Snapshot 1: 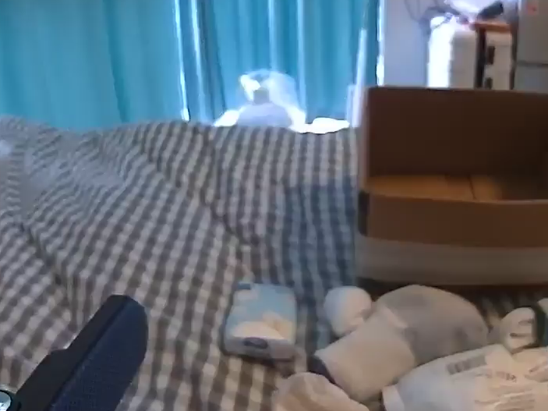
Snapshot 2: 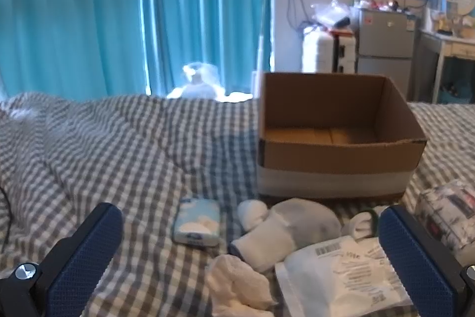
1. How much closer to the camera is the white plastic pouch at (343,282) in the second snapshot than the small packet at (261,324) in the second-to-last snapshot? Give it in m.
0.102 m.
